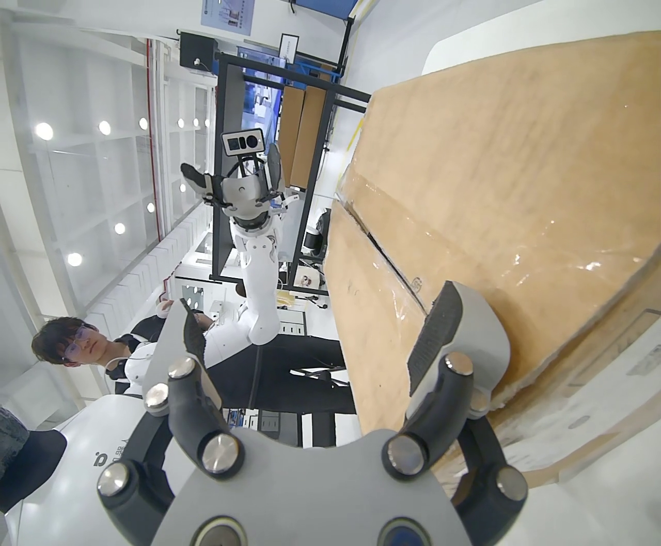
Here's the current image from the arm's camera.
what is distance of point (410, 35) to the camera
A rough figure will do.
187 centimeters.
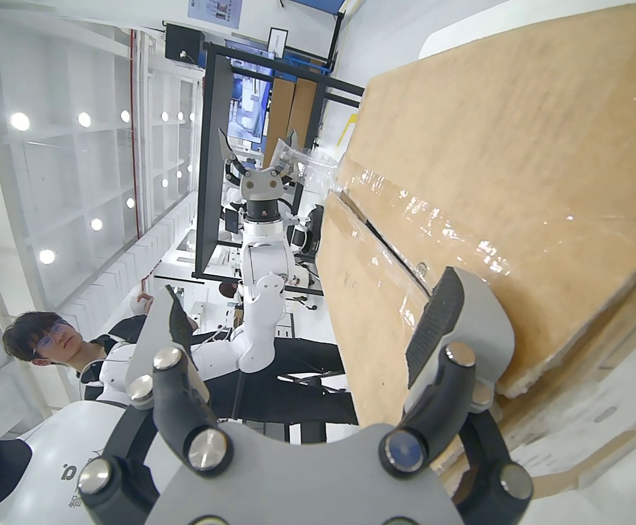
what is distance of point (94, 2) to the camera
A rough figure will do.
316 centimeters.
